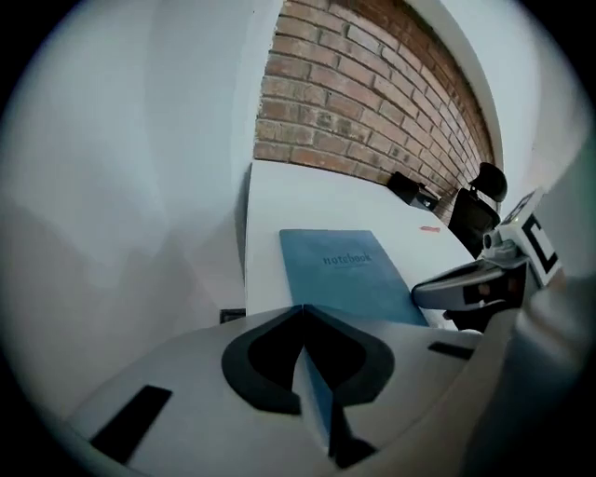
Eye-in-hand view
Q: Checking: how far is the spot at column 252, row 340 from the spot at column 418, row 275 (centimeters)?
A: Approximately 26.4 cm
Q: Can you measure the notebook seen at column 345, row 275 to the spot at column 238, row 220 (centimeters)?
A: Approximately 25.4 cm
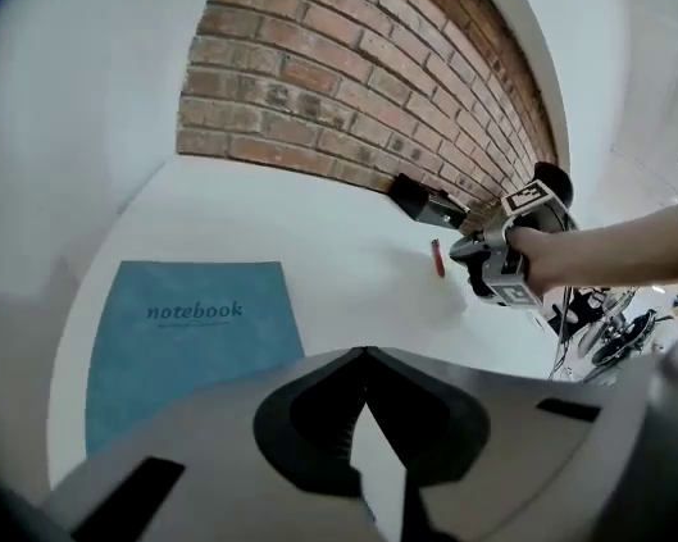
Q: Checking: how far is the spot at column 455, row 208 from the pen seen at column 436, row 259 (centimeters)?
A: Approximately 28.4 cm
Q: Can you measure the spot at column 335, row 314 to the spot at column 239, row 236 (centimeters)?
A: Approximately 14.0 cm
